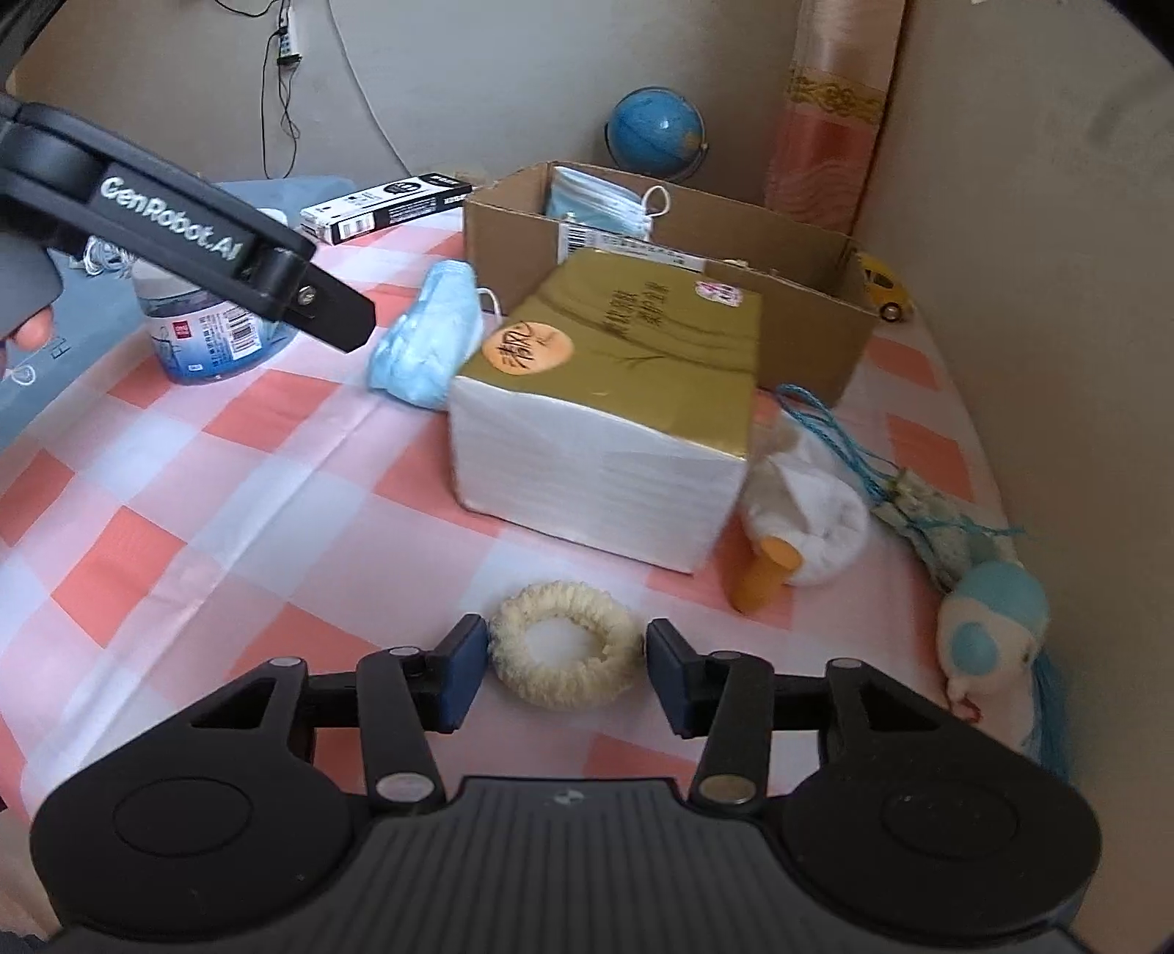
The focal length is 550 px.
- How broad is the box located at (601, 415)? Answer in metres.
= 0.091
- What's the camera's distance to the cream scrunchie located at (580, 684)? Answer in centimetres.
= 14.1
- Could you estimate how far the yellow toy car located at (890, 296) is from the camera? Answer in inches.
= 14.7
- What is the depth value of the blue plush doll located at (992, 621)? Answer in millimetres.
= 143
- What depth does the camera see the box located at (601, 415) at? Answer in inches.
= 6.2
